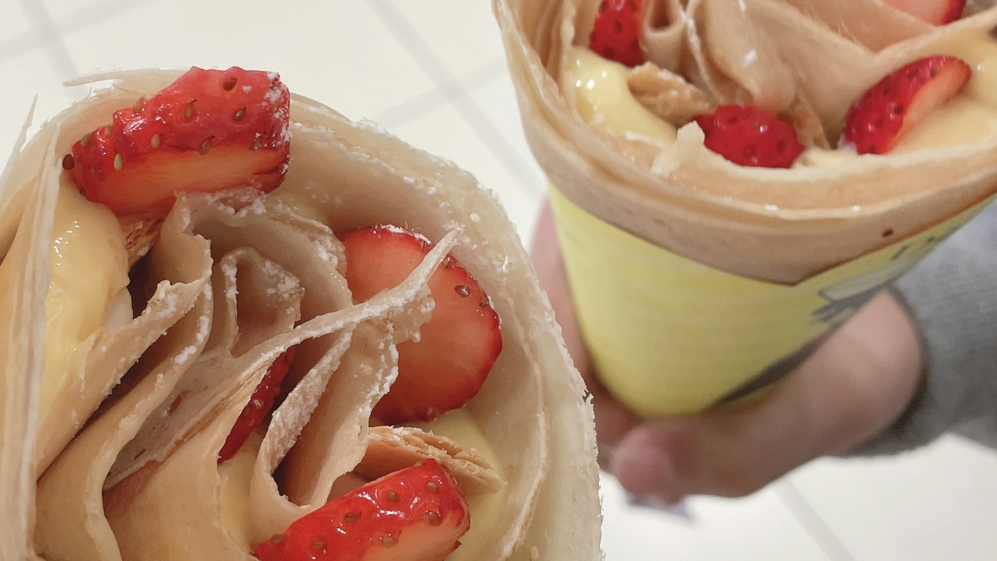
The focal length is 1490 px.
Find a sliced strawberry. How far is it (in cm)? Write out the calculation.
Pixel: (187, 141)
Edges: (72, 179), (287, 110)
Span in pixels = sqrt((287 - 72)^2 + (179 - 110)^2) = 226 px
Real span ≈ 3.6 cm
Distance from the camera = focal length * real span / span in pixels = 1490 * 3.6 / 226 = 23.7 cm
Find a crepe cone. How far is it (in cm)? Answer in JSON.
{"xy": [154, 495], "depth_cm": 23.4}
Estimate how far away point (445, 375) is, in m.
0.262
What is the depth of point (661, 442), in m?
0.421
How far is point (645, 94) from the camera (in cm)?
33.0
